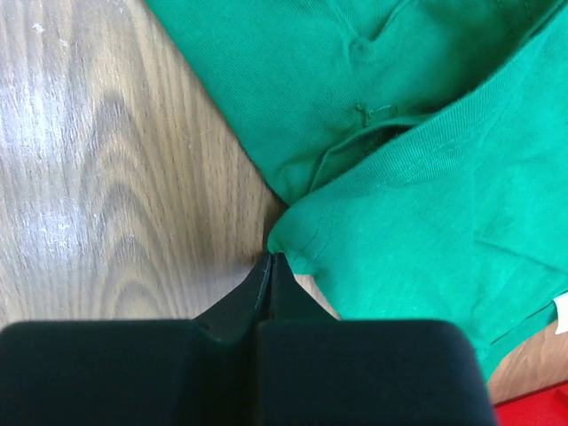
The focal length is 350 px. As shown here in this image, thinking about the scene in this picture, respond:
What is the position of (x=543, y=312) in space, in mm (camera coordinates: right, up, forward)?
(180, -69, 242)

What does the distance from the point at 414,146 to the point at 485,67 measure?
42 mm

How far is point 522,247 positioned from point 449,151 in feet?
0.36

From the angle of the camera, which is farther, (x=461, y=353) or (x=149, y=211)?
(x=149, y=211)

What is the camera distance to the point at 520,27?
0.385 ft

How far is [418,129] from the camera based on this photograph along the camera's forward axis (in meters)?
0.12

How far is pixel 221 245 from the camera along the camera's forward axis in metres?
0.14

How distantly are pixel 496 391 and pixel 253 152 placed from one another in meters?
0.29

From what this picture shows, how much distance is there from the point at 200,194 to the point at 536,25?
12.6 centimetres

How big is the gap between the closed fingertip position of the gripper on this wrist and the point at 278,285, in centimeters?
4.4

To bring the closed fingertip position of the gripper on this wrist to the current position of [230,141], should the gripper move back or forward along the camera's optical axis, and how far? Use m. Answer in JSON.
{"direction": "back", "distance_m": 0.023}

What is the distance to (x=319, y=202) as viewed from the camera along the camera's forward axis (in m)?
0.14

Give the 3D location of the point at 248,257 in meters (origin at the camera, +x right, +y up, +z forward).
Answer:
(-0.016, -0.018, 0.149)

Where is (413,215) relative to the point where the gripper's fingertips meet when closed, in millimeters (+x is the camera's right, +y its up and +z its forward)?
(62, 19, 3)

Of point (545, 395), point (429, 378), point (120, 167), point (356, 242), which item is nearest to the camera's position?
point (429, 378)

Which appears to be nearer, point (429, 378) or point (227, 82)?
point (429, 378)

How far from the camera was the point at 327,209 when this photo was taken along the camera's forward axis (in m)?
0.14

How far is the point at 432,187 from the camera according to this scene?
0.480ft

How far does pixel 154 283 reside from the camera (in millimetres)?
140

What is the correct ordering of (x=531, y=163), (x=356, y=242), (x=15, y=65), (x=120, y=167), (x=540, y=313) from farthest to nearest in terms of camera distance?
1. (x=540, y=313)
2. (x=531, y=163)
3. (x=356, y=242)
4. (x=120, y=167)
5. (x=15, y=65)

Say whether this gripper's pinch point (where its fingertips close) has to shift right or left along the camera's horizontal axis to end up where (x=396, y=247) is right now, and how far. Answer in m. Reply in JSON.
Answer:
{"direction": "right", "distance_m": 0.056}

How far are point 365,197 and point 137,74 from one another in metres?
0.09

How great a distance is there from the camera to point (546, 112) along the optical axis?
16.0 cm

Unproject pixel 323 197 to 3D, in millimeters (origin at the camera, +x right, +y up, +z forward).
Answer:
(14, 7, 133)

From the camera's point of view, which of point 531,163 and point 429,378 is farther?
point 531,163

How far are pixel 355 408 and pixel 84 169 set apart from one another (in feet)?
0.38

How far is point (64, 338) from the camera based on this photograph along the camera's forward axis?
34 millimetres
